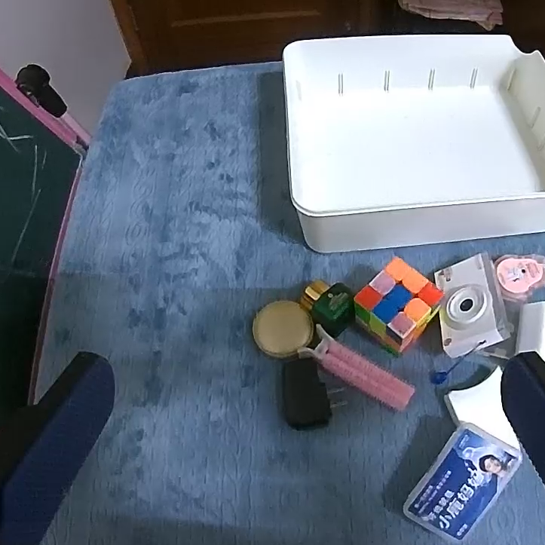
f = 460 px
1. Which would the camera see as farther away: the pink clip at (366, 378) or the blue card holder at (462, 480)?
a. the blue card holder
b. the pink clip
b
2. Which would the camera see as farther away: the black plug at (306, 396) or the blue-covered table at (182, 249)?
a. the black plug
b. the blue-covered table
b
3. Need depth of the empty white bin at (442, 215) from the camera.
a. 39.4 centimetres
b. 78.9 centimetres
a
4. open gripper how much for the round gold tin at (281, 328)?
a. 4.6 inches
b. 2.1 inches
b
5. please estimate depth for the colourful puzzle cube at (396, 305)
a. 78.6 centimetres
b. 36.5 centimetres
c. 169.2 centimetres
b
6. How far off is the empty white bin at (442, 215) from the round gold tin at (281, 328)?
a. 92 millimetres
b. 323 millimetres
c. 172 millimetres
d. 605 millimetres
c
